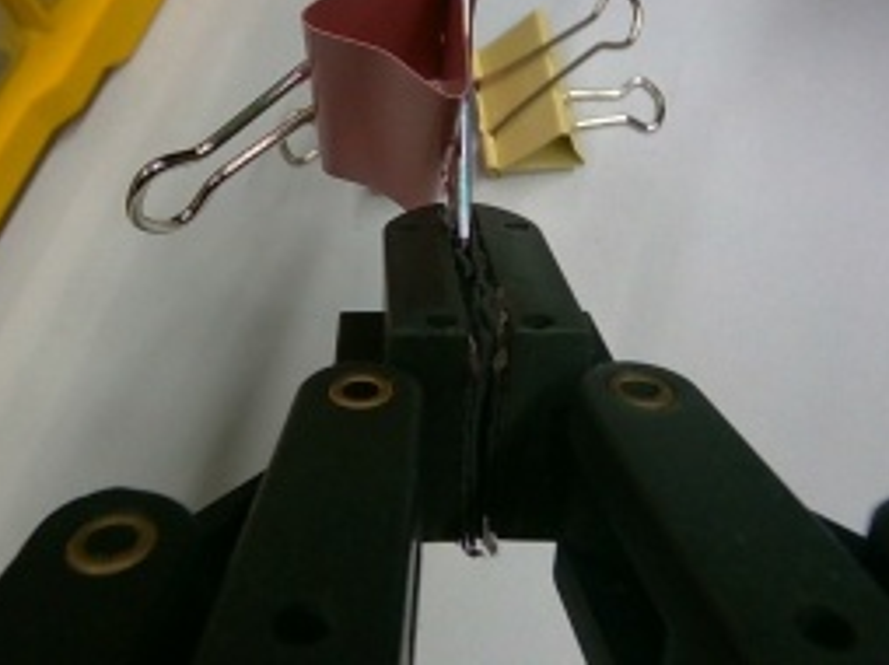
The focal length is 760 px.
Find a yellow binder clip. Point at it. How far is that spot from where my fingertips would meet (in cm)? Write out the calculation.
Where the fingertips would meet: at (449, 296), depth ≈ 11.4 cm
Yellow binder clip: at (530, 127), depth ≈ 20.7 cm
Forward = object depth − fingertip depth = 20.7 − 11.4 = 9.3 cm
Right of the fingertips ≈ 3.0 cm
Down from the fingertips ≈ -4.0 cm
Straight-line distance = √(forward² + right² + down²) = √(9.3² + 3.0² + (-4.0)²) = 10.6 cm
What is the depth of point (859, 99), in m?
0.223
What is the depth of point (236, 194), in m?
0.219
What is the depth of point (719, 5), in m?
0.238
